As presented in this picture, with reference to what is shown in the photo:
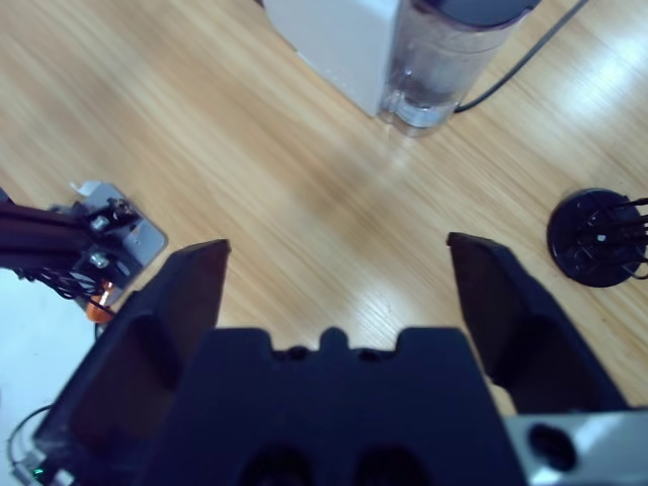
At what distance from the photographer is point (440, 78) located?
246 millimetres

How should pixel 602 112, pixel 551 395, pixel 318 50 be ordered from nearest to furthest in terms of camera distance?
pixel 551 395
pixel 318 50
pixel 602 112

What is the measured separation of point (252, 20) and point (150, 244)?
30.1 cm

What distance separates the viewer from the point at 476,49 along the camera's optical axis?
205mm

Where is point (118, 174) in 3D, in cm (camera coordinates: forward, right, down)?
(36.7, -26.2, -10.2)

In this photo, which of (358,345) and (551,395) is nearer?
(551,395)

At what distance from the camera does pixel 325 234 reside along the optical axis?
1.155 ft

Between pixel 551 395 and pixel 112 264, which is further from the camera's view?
pixel 112 264

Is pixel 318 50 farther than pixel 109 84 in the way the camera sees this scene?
No

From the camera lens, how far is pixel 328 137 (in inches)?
14.06

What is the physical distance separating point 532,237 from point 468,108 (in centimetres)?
16.6

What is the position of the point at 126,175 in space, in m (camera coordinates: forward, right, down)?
(0.366, -0.253, -0.100)

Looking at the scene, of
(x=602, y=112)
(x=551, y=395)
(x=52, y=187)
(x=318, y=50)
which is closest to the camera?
(x=551, y=395)

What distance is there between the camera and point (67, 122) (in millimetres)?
373

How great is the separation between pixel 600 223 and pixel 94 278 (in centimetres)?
56.7

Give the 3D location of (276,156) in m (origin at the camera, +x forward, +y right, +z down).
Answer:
(0.359, -0.066, -0.121)

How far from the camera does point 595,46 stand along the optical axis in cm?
34.8

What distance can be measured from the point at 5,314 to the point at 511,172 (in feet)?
2.130

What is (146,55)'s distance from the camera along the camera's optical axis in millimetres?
371

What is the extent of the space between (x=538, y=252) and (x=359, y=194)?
0.698 feet

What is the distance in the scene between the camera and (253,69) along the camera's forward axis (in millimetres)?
365

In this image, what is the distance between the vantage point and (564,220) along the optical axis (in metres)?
0.334

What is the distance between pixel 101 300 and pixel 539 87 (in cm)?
56.8
